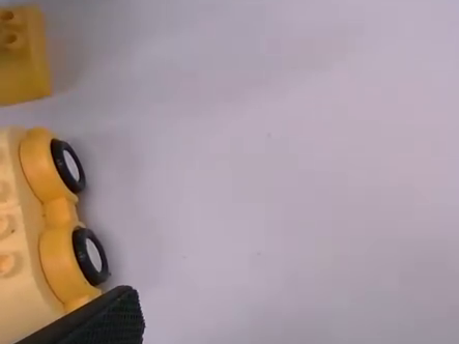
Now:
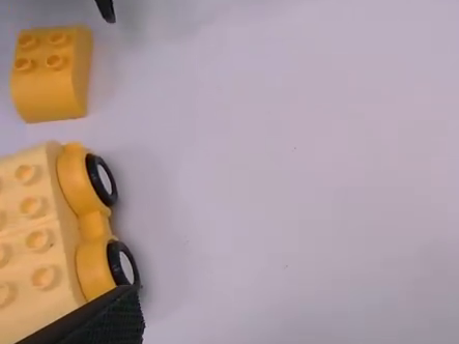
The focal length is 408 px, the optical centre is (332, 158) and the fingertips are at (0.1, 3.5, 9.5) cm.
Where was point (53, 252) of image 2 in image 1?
[14, 238]
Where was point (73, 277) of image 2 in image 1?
[35, 264]
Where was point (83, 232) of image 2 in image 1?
[48, 219]
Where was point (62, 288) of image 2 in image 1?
[24, 275]
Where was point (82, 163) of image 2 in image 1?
[47, 148]
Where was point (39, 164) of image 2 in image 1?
[1, 148]
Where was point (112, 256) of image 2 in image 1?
[78, 243]
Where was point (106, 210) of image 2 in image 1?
[72, 197]
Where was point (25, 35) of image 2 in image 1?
out of view
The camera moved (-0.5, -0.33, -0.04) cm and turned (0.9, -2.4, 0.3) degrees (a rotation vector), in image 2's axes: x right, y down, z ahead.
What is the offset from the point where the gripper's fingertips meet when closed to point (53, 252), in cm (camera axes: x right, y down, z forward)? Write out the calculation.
Match in image 1: (14, 238)
Lens distortion: small, but the parallax is too slight for a reliable depth
Depth by eye ≈ 16.6 cm
Right of the camera ≈ -11.5 cm
Down from the camera ≈ 3.9 cm
From the fingertips = (right, down, depth) - fingertips = (-11.5, 3.9, 16.6) - (0.1, 3.5, 9.5) = (-11.6, 0.4, 7.1) cm
Is that point where the fingertips would close? no
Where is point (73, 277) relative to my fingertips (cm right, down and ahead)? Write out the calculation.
Match in image 1: (35, 264)
Lens distortion: small
Without the rotation = (35, 264) rotated by (-0.9, 2.4, -0.3) degrees = (60, 269)
Shift in x = 60 - 73 = -13 px
Pixels from centre = 60 - 332 = -272 px
Depth = (focal length * move right - pixels from centre * move ahead) / shift = (408 * (-0.5) - (-272) * (-0.04)) / (-13) = (-204 - 10.88) / (-13) = -214.88 / (-13) = 16.5 cm
Right of the camera ≈ -10.7 cm
Down from the camera ≈ 4.9 cm
From the fingertips = (right, down, depth) - fingertips = (-10.7, 4.9, 16.5) - (0.1, 3.5, 9.5) = (-10.8, 1.4, 7.0) cm
Is that point where the fingertips would close? no
